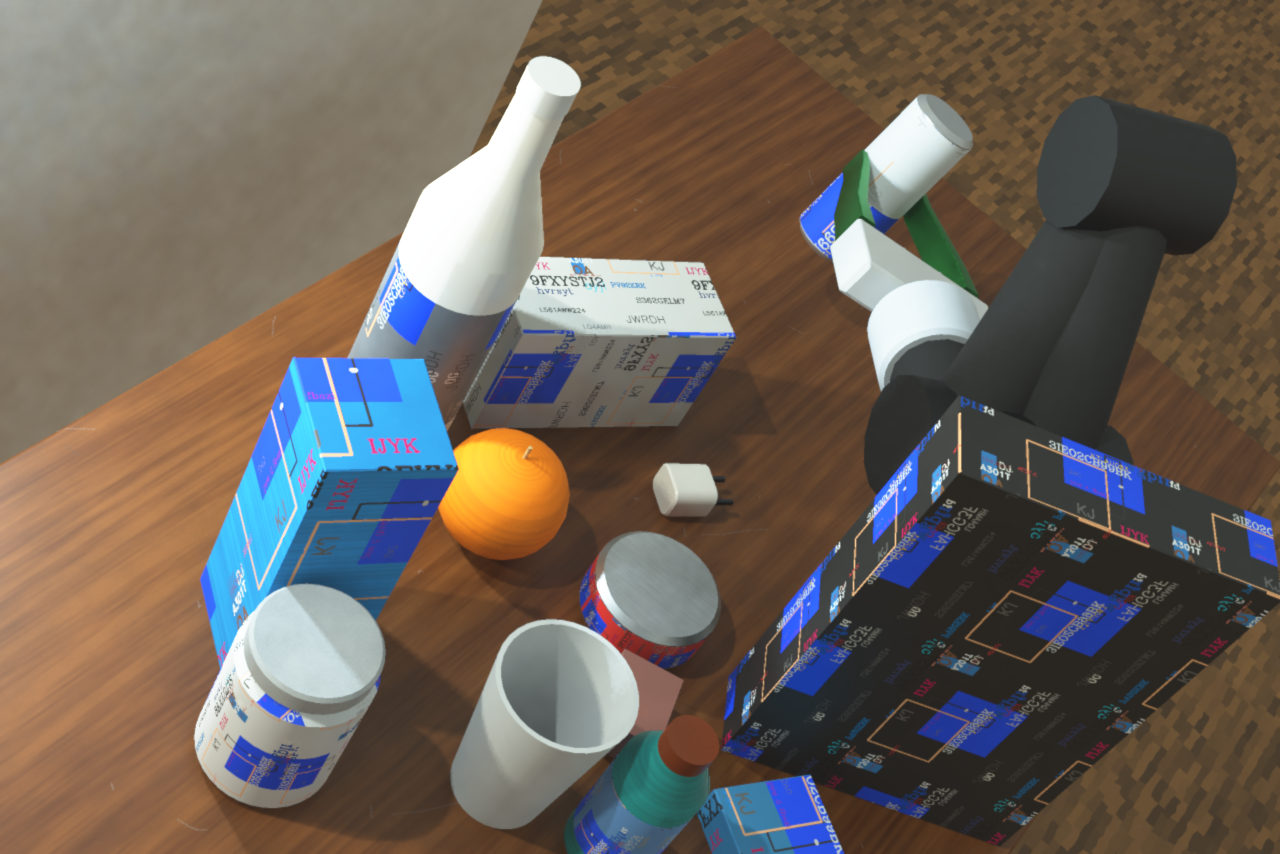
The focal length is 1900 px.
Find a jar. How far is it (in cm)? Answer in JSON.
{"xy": [290, 695], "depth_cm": 93.5}
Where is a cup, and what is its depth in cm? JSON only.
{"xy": [554, 702], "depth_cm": 106.9}
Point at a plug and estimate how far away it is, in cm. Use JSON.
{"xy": [687, 490], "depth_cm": 124.9}
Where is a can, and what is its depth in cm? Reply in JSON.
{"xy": [650, 598], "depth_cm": 116.6}
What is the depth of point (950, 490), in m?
0.972
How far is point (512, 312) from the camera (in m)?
1.187
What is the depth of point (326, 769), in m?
1.003
